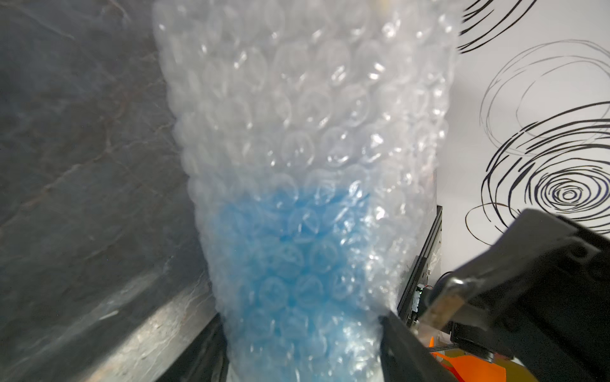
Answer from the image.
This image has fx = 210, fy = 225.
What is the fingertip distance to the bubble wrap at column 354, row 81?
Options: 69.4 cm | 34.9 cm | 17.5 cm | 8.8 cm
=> 8.8 cm
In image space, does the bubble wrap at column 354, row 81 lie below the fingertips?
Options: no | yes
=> no
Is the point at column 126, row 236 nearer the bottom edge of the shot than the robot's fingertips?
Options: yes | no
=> no
